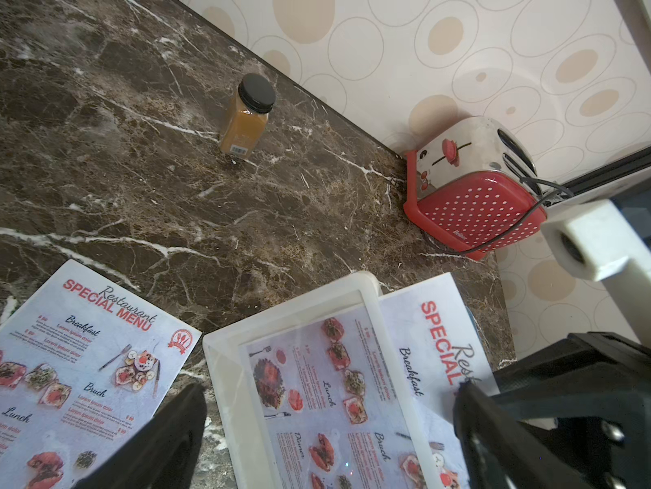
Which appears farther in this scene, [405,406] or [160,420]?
[405,406]

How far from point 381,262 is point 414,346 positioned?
0.341m

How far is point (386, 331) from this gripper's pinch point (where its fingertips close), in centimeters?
8.9

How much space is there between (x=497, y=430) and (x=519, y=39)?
24.64 inches

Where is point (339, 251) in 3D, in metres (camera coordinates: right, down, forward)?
(0.024, 0.011, 0.456)

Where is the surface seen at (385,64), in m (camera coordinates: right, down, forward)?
(0.116, -0.325, 0.527)

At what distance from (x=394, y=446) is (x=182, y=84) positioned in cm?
46.8

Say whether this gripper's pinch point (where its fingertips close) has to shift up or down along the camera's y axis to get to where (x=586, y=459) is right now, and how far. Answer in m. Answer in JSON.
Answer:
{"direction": "down", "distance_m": 0.053}

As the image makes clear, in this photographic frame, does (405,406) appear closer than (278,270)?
Yes

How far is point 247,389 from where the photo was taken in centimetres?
25.7

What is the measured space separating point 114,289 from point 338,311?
0.763ft

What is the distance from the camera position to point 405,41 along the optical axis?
19.37 inches

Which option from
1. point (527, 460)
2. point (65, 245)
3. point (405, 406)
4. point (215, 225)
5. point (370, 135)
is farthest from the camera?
point (370, 135)

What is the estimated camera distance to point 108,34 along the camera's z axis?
354 millimetres

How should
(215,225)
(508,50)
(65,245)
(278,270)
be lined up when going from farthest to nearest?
(508,50), (278,270), (215,225), (65,245)

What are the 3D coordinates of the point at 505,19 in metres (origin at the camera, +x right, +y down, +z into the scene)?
(0.298, -0.349, 0.449)

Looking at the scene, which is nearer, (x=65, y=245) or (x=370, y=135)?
(x=65, y=245)

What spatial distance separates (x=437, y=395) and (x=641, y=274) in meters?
0.110

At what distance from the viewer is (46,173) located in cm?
27.4

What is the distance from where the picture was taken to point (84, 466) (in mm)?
226

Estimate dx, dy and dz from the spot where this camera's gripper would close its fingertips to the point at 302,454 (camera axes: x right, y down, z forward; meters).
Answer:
(-0.019, 0.106, 0.123)

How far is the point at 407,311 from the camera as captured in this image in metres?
0.171

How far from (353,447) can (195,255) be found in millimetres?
252

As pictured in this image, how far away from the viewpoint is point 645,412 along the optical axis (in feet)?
0.354

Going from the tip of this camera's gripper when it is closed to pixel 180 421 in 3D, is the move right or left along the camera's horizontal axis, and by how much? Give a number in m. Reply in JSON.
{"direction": "left", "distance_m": 0.043}

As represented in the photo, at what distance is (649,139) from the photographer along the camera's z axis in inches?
23.74

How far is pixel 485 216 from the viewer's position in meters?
0.537
